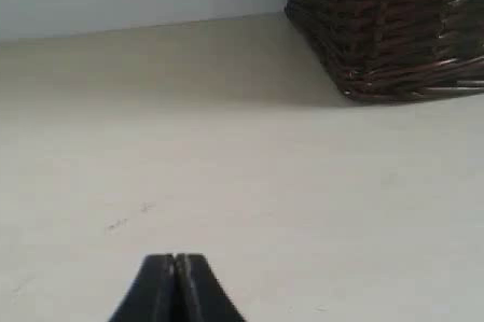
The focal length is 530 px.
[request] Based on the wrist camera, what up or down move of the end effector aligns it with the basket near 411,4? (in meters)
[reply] up 0.033 m
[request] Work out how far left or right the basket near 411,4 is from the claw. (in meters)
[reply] right 0.181 m
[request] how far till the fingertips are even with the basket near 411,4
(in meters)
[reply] approx. 0.322 m
